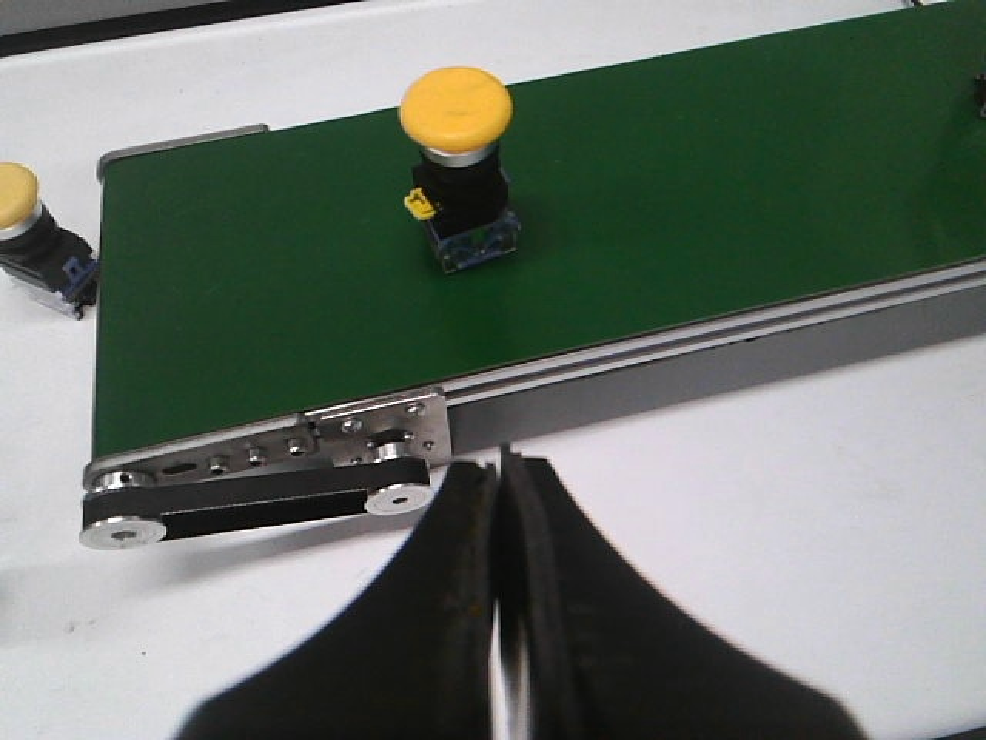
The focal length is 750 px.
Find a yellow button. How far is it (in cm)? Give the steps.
Pixel: (456, 108)
Opposite edges: (399, 111), (512, 111)
Span in pixels = 512 - 399 = 113 px
Actual span ≈ 3.8 cm
Distance = focal length · actual span / span in pixels = 750 · 3.8 / 113 = 25.2 cm
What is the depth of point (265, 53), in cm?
49.3
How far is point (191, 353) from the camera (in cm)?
29.7
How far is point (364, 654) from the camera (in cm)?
6.6
